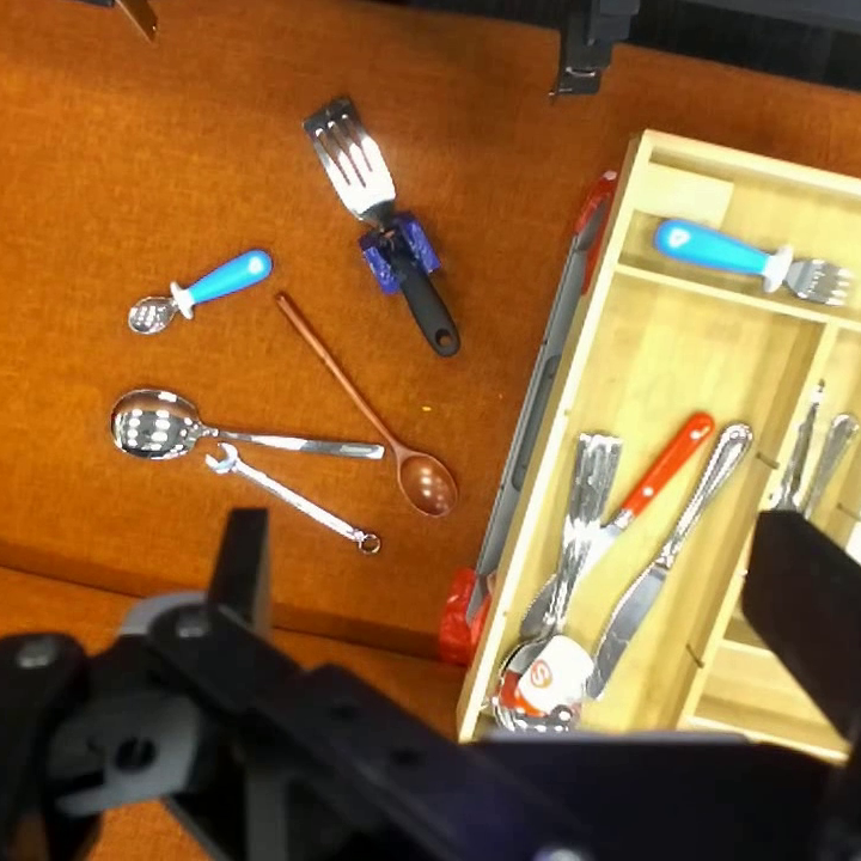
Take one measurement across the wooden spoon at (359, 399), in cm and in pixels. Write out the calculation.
Physical span ≈ 23.6 cm
Edge pixels: (276, 294), (449, 511)
Apparent span = √((449 - 276)² + (511 - 294)²) = 278 px
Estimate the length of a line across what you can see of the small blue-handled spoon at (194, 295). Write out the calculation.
Physical span ≈ 13.3 cm
Edge pixels: (128, 323), (271, 263)
Apparent span = √((271 - 128)² + (323 - 263)²) = 155 px
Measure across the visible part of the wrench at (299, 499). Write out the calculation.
Physical span ≈ 15.8 cm
Edge pixels: (222, 458), (380, 543)
Apparent span = √((380 - 222)² + (543 - 458)²) = 179 px
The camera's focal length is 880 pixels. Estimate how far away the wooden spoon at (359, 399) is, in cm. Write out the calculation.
Distance = focal length × physical span / apparent span = 880 × 23.6 / 278 = 74.7 cm
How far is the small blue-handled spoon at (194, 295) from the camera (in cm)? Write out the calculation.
Distance = focal length × physical span / apparent span = 880 × 13.3 / 155 = 75.5 cm
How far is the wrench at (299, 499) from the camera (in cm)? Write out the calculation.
Distance = focal length × physical span / apparent span = 880 × 15.8 / 179 = 77.7 cm
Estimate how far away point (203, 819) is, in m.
0.111
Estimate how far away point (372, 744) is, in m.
0.086
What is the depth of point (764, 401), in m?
0.610
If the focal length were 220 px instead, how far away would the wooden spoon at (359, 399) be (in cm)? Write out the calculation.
Distance = focal length × physical span / apparent span = 220 × 23.6 / 278 = 18.7 cm
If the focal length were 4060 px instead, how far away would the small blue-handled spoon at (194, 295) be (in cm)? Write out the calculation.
Distance = focal length × physical span / apparent span = 4060 × 13.3 / 155 = 348.4 cm
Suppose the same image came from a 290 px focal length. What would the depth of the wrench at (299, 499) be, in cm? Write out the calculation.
Distance = focal length × physical span / apparent span = 290 × 15.8 / 179 = 25.6 cm
